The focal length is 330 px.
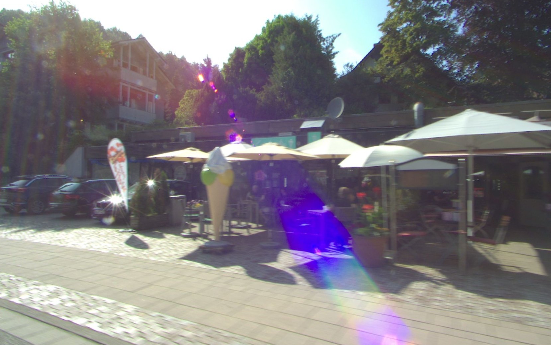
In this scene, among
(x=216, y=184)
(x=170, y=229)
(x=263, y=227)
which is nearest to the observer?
(x=216, y=184)

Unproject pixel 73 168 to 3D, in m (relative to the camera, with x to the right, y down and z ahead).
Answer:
(-11.61, -0.21, 18.56)

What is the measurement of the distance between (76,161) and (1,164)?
19.8 feet

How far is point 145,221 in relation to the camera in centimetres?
945

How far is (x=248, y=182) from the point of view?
1439 cm

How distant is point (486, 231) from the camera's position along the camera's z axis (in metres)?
9.80

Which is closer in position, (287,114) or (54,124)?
(54,124)

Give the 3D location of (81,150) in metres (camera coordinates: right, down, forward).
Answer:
(-10.98, -1.19, 18.25)

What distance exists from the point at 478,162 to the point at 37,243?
1361cm

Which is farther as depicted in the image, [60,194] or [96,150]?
[96,150]

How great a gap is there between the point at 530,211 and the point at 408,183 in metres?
8.26

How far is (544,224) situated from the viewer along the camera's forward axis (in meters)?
10.5

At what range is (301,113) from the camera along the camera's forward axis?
90.1 feet

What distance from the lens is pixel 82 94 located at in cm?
2217

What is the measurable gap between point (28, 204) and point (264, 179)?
9.80m

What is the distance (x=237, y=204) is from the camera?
36.2ft

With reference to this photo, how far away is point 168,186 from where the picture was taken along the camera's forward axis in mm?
10241

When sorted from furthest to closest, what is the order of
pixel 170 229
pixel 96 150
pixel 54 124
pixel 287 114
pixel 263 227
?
pixel 287 114, pixel 54 124, pixel 96 150, pixel 263 227, pixel 170 229

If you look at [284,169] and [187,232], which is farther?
[284,169]

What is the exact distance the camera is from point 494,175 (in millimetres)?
20485

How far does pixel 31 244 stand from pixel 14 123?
61.4 feet

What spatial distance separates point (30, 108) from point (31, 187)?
41.9 feet

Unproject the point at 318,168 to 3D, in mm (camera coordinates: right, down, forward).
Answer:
(1926, -177, 14567)
